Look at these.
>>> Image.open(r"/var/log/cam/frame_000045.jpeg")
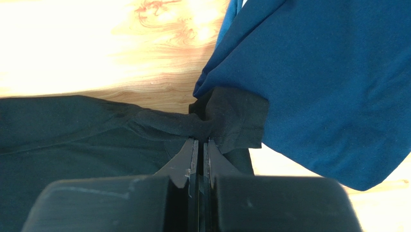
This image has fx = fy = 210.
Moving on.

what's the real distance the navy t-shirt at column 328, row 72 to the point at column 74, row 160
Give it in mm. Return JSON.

{"value_mm": 348}

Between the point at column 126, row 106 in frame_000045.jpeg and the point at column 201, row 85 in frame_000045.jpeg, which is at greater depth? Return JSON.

{"value": "point at column 126, row 106 in frame_000045.jpeg"}

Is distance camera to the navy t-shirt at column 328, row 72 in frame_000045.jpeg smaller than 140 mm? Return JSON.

{"value": false}

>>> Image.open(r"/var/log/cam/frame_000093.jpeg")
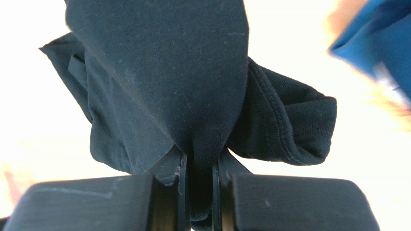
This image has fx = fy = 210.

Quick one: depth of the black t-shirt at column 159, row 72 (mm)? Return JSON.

{"value_mm": 87}

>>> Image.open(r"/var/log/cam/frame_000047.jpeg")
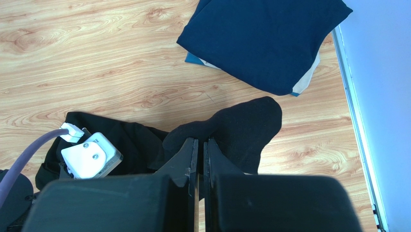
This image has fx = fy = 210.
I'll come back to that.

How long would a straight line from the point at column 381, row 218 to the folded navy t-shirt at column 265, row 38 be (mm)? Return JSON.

{"value_mm": 436}

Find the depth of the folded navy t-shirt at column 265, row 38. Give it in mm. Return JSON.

{"value_mm": 348}

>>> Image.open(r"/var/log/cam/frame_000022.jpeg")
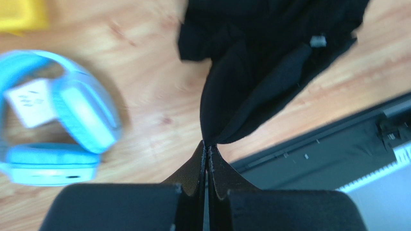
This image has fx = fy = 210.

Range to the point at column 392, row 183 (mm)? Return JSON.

{"value_mm": 450}

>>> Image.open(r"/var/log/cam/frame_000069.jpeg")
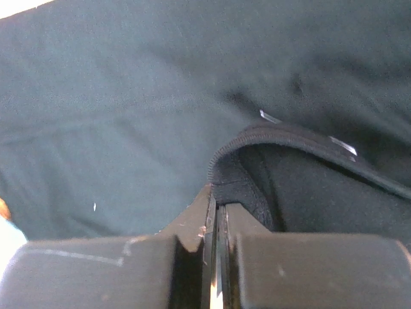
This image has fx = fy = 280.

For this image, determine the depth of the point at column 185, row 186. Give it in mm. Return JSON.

{"value_mm": 269}

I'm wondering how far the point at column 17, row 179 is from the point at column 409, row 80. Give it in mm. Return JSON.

{"value_mm": 448}

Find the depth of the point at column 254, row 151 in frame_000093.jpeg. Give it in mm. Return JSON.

{"value_mm": 113}

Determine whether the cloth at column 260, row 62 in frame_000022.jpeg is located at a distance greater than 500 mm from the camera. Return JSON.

{"value": false}

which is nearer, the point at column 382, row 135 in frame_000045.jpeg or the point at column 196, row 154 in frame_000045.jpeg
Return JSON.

{"value": "point at column 196, row 154 in frame_000045.jpeg"}

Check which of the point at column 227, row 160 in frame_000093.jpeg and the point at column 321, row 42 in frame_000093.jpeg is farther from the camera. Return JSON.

{"value": "point at column 321, row 42 in frame_000093.jpeg"}

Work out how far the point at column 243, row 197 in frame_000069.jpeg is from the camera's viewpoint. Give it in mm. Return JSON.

{"value_mm": 125}

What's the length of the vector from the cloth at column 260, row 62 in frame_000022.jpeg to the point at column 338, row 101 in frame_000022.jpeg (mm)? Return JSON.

{"value_mm": 195}

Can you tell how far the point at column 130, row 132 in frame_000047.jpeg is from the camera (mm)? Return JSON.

{"value_mm": 410}

